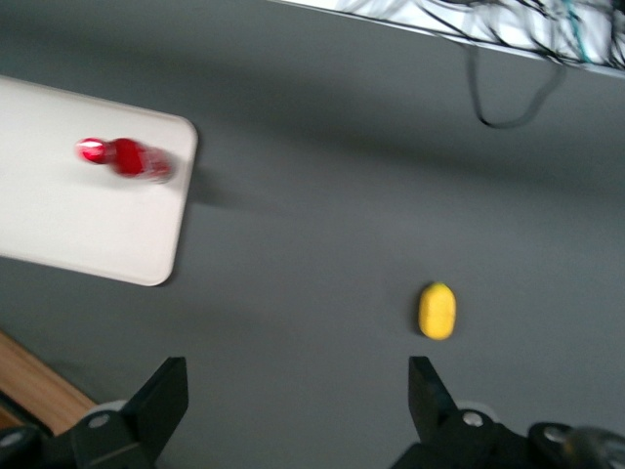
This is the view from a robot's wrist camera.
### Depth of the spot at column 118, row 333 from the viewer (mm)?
606mm

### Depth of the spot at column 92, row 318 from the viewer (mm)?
603mm

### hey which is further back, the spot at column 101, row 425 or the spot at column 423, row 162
the spot at column 423, row 162

